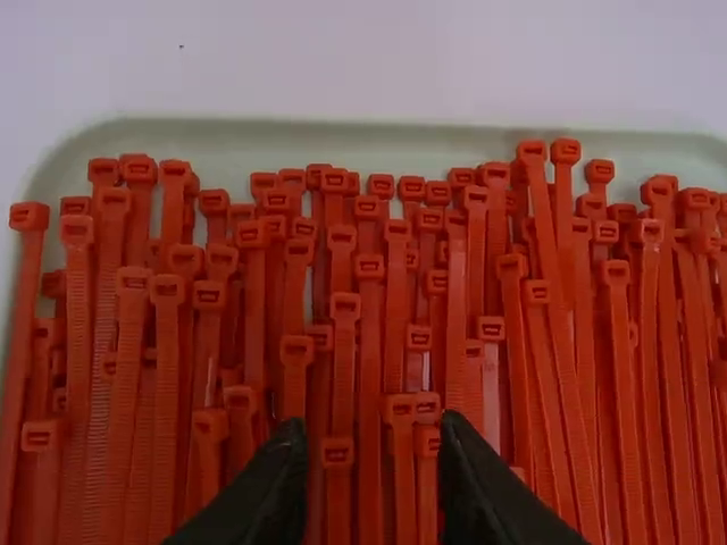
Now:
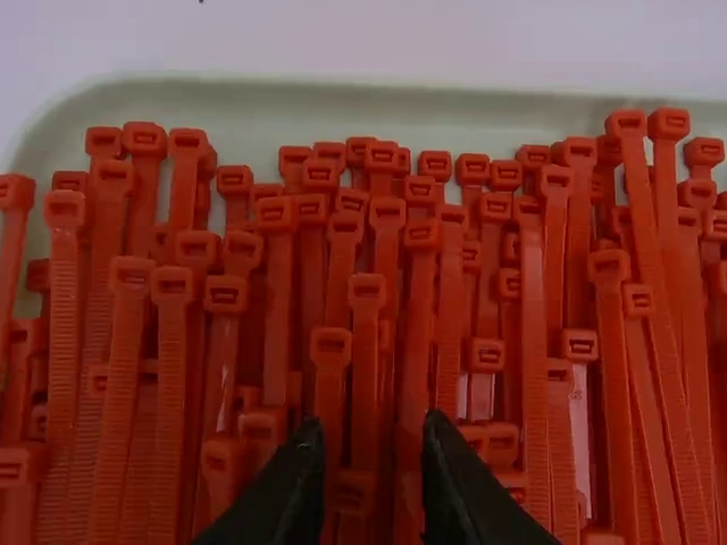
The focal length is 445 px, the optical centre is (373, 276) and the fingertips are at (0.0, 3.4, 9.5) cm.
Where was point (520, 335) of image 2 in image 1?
[446, 322]
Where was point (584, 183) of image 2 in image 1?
[499, 199]
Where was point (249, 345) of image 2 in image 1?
[229, 335]
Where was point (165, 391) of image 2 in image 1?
[162, 373]
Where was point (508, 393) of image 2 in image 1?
[434, 368]
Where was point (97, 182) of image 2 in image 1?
[100, 206]
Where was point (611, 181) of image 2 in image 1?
[525, 196]
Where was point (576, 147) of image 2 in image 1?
[493, 170]
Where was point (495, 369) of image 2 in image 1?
[424, 349]
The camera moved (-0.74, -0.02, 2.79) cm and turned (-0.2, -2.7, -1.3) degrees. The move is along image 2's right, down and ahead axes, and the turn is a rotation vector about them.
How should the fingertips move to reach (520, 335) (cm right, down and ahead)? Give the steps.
In image 1: (446, 322)
Lens distortion: small
With the camera's turn undone = (446, 322) rotated by (0.2, 2.7, 1.3) degrees = (467, 323)
Shift in x = 467 − 520 = -53 px
Pixels from centre = 467 − 373 = 94 px
Depth = (focal length × move right − pixels from centre × move ahead) ÷ shift = (445 × (-0.74) − 94 × 2.79) ÷ (-53) = (-329.3 − 262.26) ÷ (-53) = -591.56 ÷ (-53) = 11.2 cm
Right of the camera = (x − centre x) × depth ÷ focal length = (520 − 373) × 11.2 ÷ 445 = 3.7 cm
Down from the camera = (y − centre y) × depth ÷ focal length = (335 − 276) × 11.2 ÷ 445 = 1.5 cm
From the fingertips = (right, down, depth) − fingertips = (3.7, 1.5, 11.2) − (0.0, 3.4, 9.5) = (3.7, -1.9, 1.7) cm
Between the fingers? no
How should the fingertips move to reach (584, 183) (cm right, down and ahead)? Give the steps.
In image 1: (499, 199)
Lens distortion: small
With the camera's turn undone = (499, 199) rotated by (0.2, 2.7, 1.3) degrees = (524, 199)
Shift in x = 524 − 584 = -60 px
Pixels from centre = 524 − 373 = 151 px
Depth = (focal length × move right − pixels from centre × move ahead) ÷ shift = (445 × (-0.74) − 151 × 2.79) ÷ (-60) = (-329.3 − 421.29) ÷ (-60) = -750.59 ÷ (-60) = 12.5 cm
Right of the camera = (x − centre x) × depth ÷ focal length = (584 − 373) × 12.5 ÷ 445 = 5.9 cm
Down from the camera = (y − centre y) × depth ÷ focal length = (183 − 276) × 12.5 ÷ 445 = -2.6 cm
From the fingertips = (right, down, depth) − fingertips = (5.9, -2.6, 12.5) − (0.0, 3.4, 9.5) = (5.9, -6.0, 3.0) cm
Between the fingers? no
